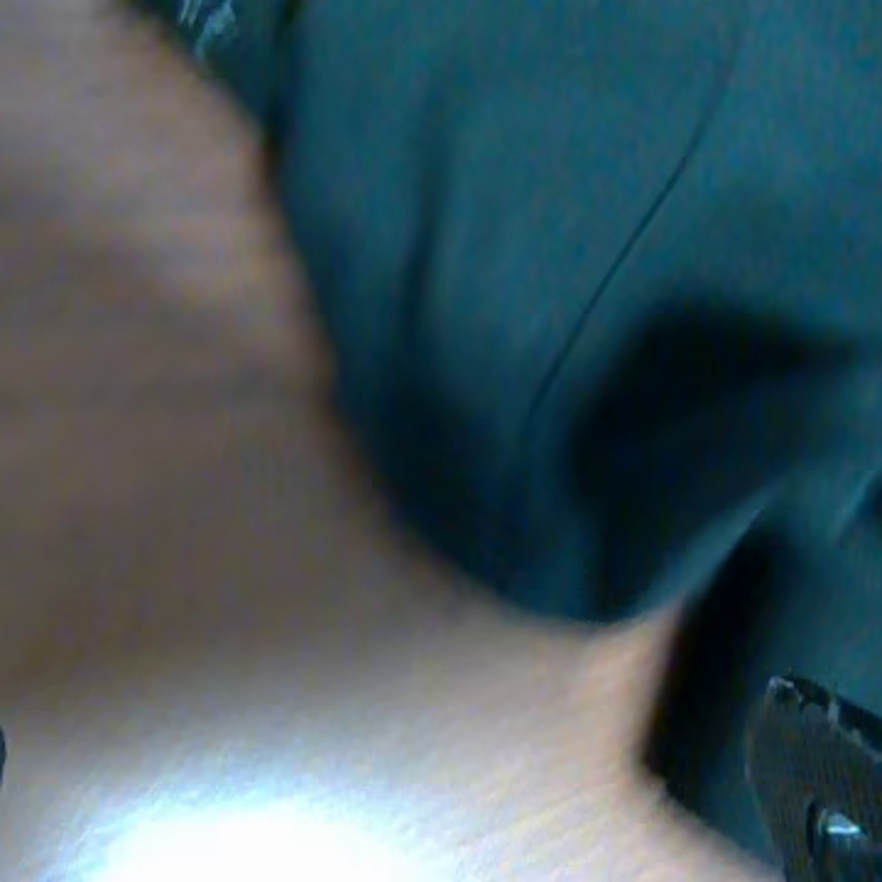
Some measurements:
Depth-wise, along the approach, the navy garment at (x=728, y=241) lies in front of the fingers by 13 cm.
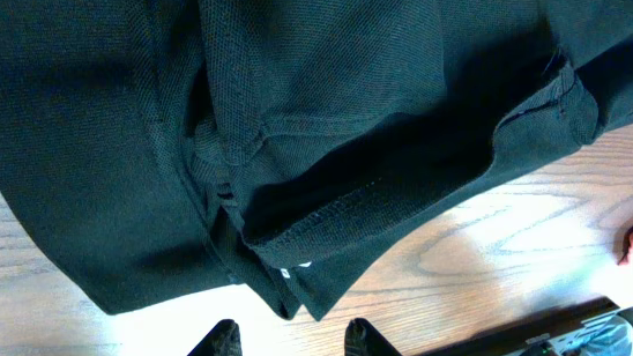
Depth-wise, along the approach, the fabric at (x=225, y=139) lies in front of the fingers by 6 cm.
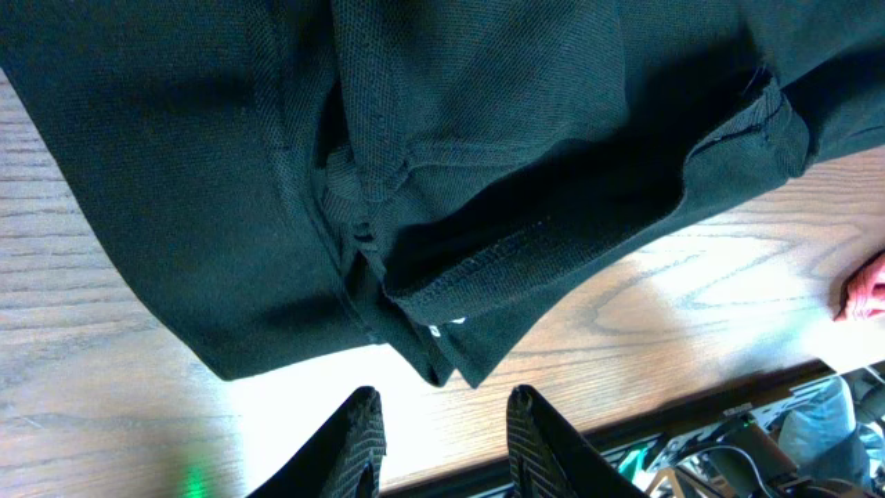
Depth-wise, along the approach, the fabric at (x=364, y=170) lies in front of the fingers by 6 cm.
